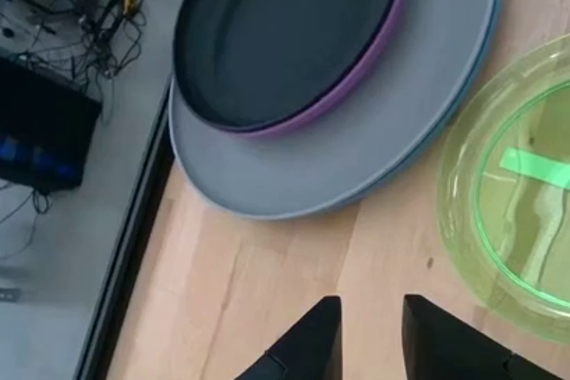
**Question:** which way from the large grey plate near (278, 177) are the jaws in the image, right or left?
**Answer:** right

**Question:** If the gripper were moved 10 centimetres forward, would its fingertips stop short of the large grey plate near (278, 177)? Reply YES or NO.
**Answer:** YES

